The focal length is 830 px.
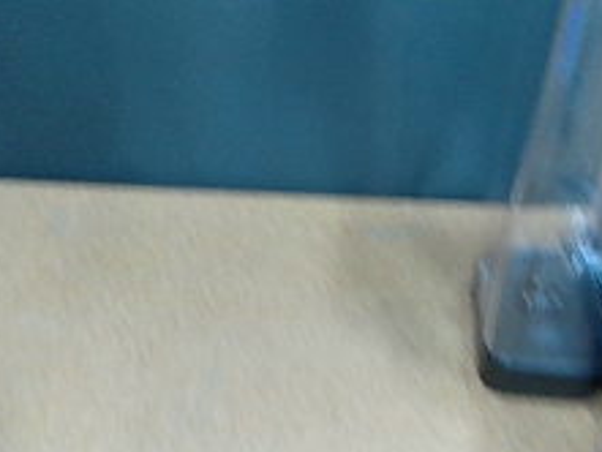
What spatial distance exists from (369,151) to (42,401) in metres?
0.320

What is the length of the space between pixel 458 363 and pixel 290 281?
138 millimetres

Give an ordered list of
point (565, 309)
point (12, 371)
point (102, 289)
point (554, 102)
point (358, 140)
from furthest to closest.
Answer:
point (358, 140), point (102, 289), point (12, 371), point (565, 309), point (554, 102)

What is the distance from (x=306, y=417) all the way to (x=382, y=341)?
0.084 m

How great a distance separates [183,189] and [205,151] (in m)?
0.040

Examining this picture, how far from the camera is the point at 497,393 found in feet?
1.725

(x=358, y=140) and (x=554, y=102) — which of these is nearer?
(x=554, y=102)

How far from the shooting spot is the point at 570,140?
396mm

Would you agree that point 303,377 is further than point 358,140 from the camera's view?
No

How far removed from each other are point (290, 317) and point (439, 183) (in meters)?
0.194

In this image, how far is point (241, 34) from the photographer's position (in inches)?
24.97

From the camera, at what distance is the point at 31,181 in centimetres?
71.4

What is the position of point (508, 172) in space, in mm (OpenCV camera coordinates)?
(169, -43, 683)

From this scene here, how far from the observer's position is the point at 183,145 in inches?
27.23

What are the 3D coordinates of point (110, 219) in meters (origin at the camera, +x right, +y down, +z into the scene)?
(-0.153, -0.005, 0.668)

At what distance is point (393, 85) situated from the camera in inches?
25.51

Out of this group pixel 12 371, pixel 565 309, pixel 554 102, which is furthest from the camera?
pixel 12 371

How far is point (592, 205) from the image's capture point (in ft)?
1.276

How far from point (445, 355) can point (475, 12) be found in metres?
0.250

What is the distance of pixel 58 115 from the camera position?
686 mm

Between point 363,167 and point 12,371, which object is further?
point 363,167

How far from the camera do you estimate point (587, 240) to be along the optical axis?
39.6cm

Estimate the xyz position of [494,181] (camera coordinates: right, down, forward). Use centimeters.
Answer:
(15.9, -3.7, 68.8)
